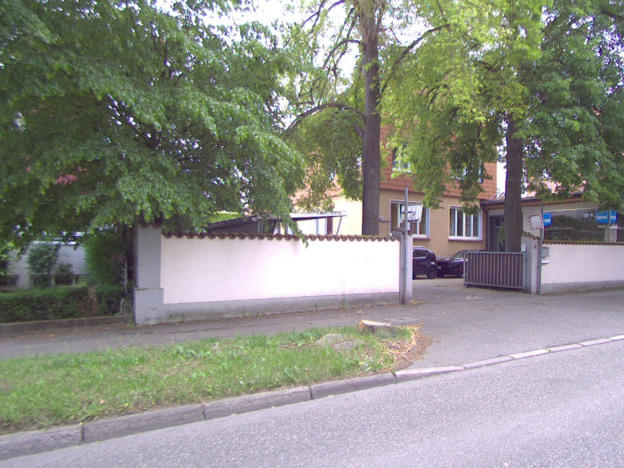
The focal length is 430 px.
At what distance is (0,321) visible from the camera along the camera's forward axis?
7.89 m

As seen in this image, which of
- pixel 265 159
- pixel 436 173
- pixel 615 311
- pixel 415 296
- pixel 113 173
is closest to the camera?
pixel 265 159

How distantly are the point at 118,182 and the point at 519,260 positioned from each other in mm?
12705

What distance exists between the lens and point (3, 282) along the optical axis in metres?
18.3

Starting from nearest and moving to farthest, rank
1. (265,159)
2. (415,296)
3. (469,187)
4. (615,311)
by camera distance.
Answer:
(265,159)
(615,311)
(415,296)
(469,187)

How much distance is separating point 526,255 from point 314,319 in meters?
8.94

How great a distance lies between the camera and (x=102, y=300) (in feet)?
28.3

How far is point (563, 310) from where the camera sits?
1044cm

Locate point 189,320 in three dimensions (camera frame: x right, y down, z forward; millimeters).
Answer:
(-2500, 1705, 9020)

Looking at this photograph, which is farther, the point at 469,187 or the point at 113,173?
the point at 469,187

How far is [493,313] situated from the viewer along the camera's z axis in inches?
385

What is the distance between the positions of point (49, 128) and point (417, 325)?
25.3 ft

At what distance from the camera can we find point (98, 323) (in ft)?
27.4

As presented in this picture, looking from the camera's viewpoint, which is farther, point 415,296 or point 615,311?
point 415,296

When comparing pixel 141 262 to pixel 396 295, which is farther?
pixel 396 295

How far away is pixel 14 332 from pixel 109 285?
1.69 m

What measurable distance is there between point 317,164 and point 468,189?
8.14 m

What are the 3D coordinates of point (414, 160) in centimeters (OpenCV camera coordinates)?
(402, -275, 1684)

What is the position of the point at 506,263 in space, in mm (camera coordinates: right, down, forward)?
(6857, 997, 14869)

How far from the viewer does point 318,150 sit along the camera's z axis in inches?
559

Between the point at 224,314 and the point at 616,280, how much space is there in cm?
1615

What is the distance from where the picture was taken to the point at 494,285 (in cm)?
1535

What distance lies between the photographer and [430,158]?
697 inches
